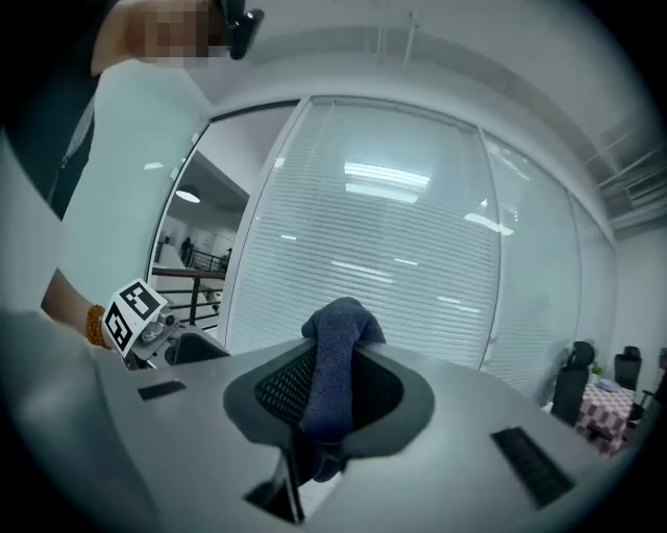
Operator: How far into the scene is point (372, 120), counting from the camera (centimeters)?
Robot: Depth: 64.5 cm.
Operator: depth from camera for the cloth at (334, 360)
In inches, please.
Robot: About 3.4 in.
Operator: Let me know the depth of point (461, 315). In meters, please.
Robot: I'd estimate 0.472 m.
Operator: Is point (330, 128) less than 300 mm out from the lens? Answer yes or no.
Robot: no
